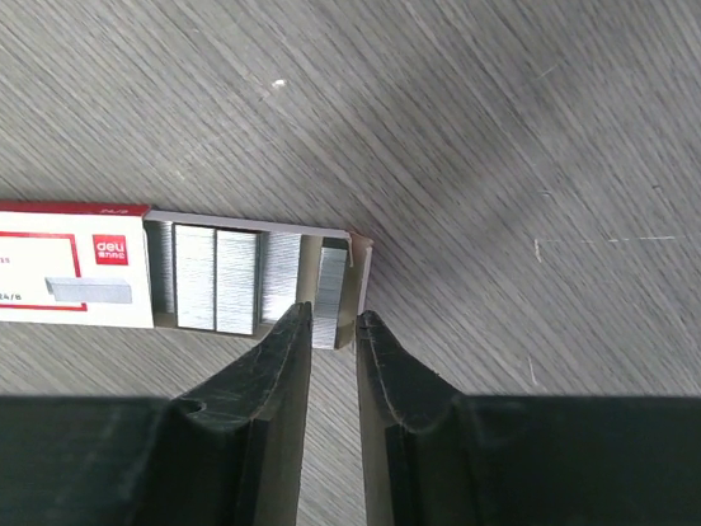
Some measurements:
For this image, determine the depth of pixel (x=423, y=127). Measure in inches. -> About 5.8 inches from the camera.
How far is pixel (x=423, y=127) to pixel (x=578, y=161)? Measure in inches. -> My estimate is 1.9 inches.
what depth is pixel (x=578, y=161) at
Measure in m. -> I'd estimate 0.150 meters.
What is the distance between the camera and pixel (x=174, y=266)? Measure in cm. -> Depth: 15.7 centimeters.
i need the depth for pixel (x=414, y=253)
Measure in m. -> Its depth is about 0.162 meters.
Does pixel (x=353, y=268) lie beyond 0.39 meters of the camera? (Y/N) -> N.
